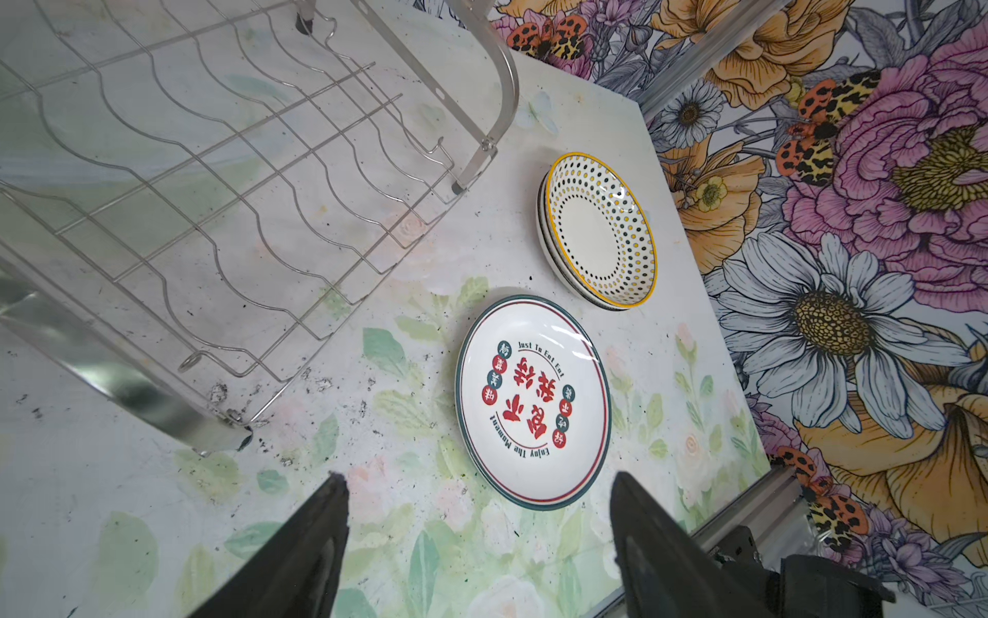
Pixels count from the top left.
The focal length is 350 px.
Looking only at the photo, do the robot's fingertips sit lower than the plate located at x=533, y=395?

yes

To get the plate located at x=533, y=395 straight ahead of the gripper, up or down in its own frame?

down

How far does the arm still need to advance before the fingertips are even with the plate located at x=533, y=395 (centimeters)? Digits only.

22.4

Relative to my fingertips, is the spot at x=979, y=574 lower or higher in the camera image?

lower

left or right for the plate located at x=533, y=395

right

